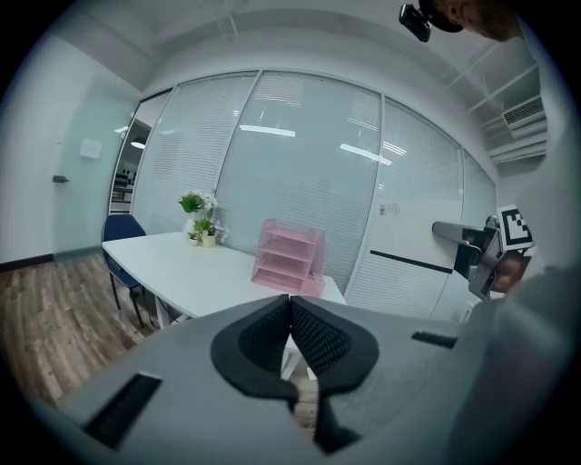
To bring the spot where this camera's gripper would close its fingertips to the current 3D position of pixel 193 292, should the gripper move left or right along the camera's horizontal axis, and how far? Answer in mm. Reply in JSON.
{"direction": "left", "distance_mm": 334}

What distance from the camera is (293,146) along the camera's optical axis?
85.9 cm

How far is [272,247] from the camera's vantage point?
2.033ft

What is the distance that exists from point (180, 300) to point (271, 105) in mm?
1314

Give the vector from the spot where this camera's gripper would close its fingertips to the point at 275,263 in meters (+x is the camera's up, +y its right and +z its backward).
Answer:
(-0.111, -0.081, -0.554)

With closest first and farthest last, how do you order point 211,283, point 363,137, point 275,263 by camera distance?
point 211,283, point 275,263, point 363,137

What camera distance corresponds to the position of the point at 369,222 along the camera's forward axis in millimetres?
855

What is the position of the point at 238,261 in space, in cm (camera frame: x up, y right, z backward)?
(-17.7, -30.0, -75.4)

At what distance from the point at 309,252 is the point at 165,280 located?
0.592 m

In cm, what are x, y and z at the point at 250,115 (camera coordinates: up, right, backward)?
(89.6, -31.3, -86.1)

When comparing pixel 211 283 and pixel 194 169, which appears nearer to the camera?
pixel 211 283

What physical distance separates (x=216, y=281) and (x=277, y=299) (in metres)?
0.514

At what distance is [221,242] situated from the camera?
0.894m

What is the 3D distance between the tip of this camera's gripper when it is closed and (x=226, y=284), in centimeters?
49.9

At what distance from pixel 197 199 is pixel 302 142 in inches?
31.39

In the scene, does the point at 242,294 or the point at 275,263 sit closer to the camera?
the point at 242,294

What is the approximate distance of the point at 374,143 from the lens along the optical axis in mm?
825

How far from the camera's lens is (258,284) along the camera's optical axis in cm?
57.3

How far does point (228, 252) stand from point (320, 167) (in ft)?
2.729

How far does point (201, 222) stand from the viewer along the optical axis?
78.3 cm

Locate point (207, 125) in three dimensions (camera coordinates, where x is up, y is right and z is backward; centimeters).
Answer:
(89.1, -70.2, -88.8)

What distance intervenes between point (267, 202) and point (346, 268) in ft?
2.307

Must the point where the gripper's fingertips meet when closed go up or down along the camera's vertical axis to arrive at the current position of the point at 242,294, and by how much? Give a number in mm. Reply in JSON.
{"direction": "down", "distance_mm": 189}

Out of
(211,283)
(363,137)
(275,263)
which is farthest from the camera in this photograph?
(363,137)

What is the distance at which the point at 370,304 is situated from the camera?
892 millimetres

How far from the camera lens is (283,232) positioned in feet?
2.179

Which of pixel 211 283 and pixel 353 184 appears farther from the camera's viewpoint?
pixel 353 184
